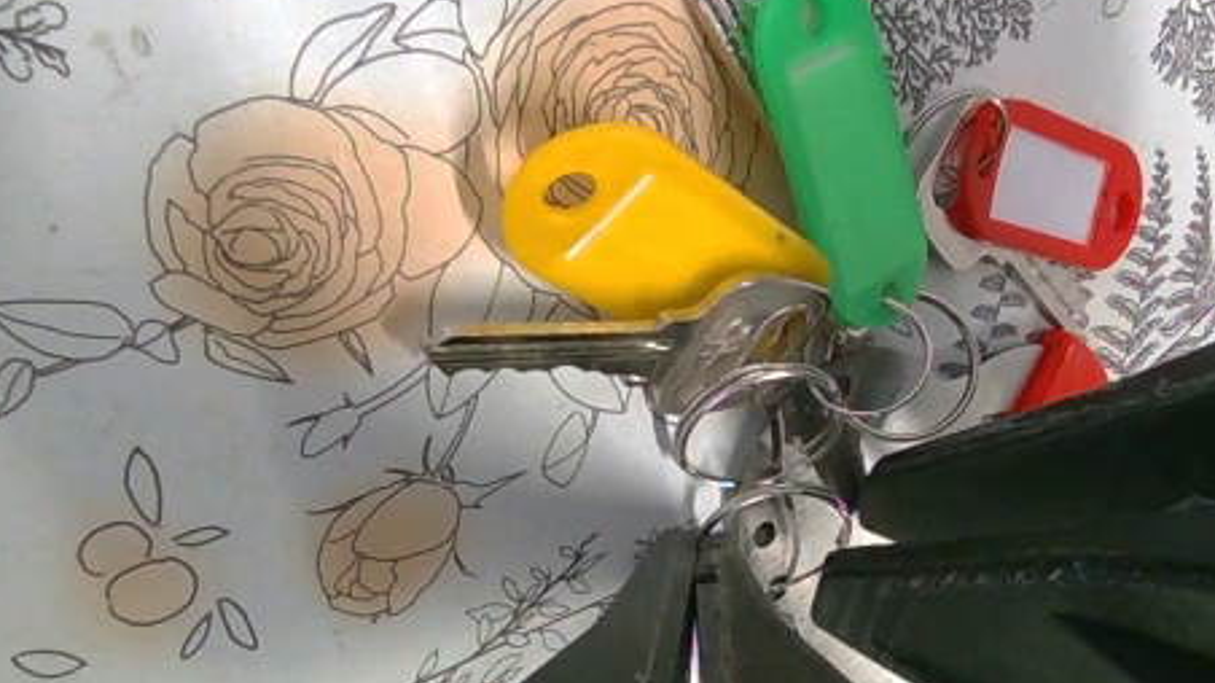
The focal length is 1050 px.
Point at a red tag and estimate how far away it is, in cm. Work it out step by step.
Pixel: (1049, 184)
Opposite edges: (1032, 251), (1067, 119)
Apparent span = √((1067 − 1032)² + (251 − 119)²) = 137 px
Real span ≈ 2.1 cm
Depth = focal length × real span / apparent span = 1050 × 2.1 / 137 = 16.1 cm
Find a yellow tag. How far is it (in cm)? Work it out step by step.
Pixel: (659, 235)
Opposite edges: (613, 315), (708, 172)
Apparent span = √((708 − 613)² + (315 − 172)²) = 172 px
Real span ≈ 2.1 cm
Depth = focal length × real span / apparent span = 1050 × 2.1 / 172 = 12.8 cm
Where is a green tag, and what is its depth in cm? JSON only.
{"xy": [821, 73], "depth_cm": 13.1}
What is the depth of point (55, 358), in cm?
10.0
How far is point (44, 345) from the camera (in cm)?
9.9
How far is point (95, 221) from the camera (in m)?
0.099
